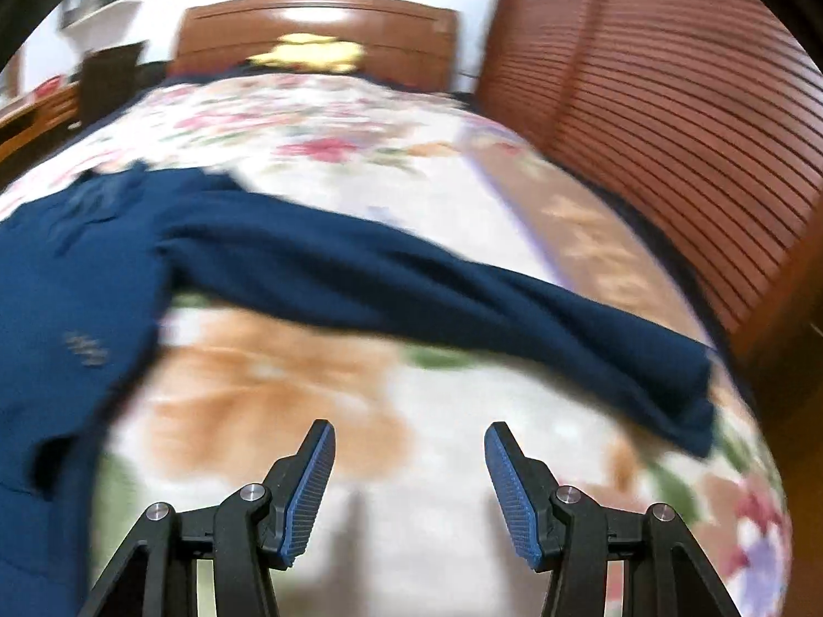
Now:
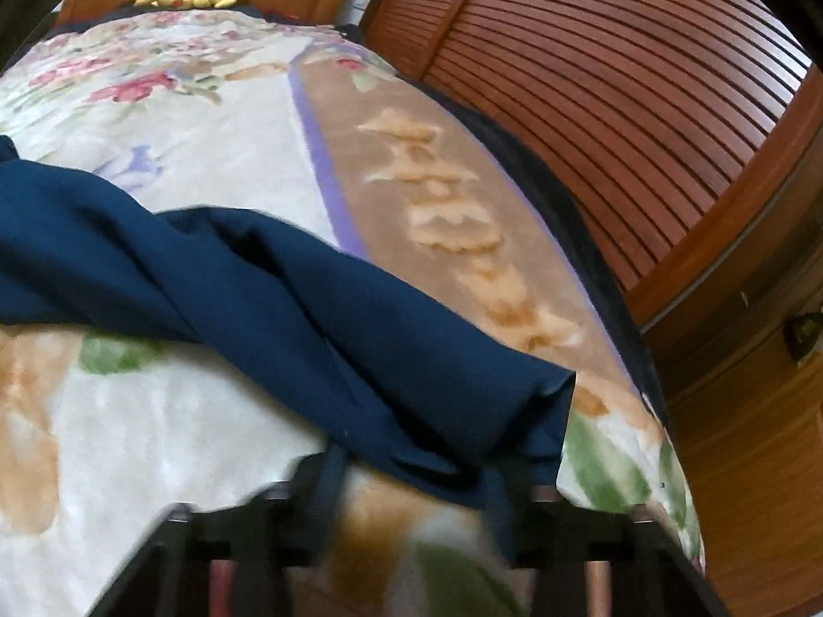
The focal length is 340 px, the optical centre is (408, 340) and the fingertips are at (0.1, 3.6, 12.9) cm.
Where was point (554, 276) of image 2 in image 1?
[687, 325]
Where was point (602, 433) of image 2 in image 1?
[724, 417]
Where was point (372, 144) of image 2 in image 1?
[560, 228]
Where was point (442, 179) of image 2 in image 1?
[614, 258]
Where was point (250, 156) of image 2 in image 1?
[486, 231]
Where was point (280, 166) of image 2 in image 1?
[512, 243]
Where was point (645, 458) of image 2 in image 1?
[748, 438]
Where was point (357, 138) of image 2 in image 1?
[551, 223]
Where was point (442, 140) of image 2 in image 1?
[605, 226]
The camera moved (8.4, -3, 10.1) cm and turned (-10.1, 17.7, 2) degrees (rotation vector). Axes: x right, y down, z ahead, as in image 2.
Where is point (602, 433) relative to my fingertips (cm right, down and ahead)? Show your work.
In image 1: (724, 417)
Lens distortion: too large to triangulate
Estimated depth ≈ 14.0 cm
Right of the camera ≈ 9.4 cm
Down from the camera ≈ 4.5 cm
From the fingertips = (right, down, depth) − fingertips = (9.4, 4.5, 14.0) − (0.1, 3.6, 12.9) = (9.3, 0.9, 1.1) cm
Is that point where the fingertips would close? no
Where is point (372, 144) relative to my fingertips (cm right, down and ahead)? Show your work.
In image 1: (560, 228)
Lens distortion: too large to triangulate
Estimated depth ≈ 22.1 cm
Right of the camera ≈ -2.7 cm
Down from the camera ≈ -14.5 cm
From the fingertips = (right, down, depth) − fingertips = (-2.7, -14.5, 22.1) − (0.1, 3.6, 12.9) = (-2.8, -18.1, 9.2) cm
Is that point where the fingertips would close? no
